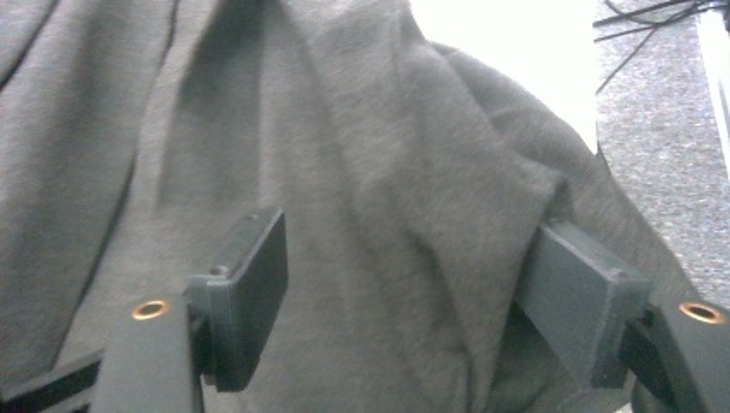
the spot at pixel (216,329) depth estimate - 0.068 m.
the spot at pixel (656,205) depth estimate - 0.777 m.
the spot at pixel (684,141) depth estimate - 0.811 m.
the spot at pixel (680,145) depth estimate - 0.809 m.
